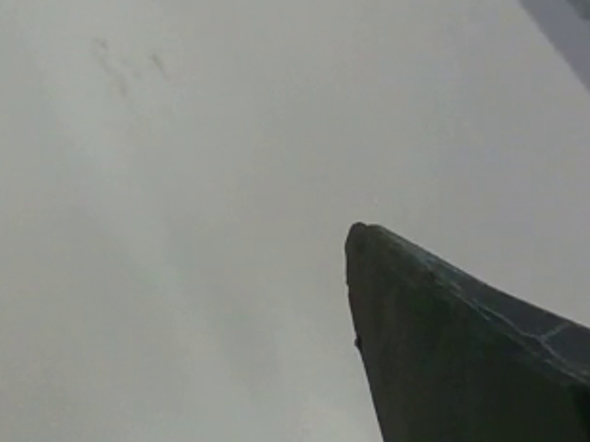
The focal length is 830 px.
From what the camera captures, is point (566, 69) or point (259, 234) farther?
point (566, 69)

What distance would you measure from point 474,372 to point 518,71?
287 mm

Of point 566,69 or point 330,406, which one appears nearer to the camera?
point 330,406

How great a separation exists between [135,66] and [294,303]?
0.411 feet

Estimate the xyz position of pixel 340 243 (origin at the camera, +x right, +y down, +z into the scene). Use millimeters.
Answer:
(16, 9, 347)

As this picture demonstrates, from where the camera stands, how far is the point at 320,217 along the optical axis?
34.9cm

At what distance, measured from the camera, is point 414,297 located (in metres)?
0.123

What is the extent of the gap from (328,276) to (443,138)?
7.6 centimetres

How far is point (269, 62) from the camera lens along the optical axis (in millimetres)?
366

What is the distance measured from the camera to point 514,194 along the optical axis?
357 millimetres

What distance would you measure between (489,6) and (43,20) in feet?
0.653

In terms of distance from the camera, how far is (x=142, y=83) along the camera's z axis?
1.183 ft

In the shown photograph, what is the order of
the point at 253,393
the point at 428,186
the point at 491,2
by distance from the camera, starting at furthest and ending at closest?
the point at 491,2 → the point at 428,186 → the point at 253,393

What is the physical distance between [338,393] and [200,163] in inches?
4.20

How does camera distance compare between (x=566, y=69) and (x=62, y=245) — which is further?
(x=566, y=69)

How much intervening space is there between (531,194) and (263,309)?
0.116 m

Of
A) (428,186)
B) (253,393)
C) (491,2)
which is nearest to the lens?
(253,393)

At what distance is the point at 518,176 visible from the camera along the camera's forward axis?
35.9cm

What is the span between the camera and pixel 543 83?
37.1 cm

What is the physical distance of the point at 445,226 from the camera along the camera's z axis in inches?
13.83

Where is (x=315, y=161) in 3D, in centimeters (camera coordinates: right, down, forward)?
(0.7, -2.5, 35.5)

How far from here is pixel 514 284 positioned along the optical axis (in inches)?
13.64

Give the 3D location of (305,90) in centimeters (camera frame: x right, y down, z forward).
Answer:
(0.4, -5.6, 36.4)
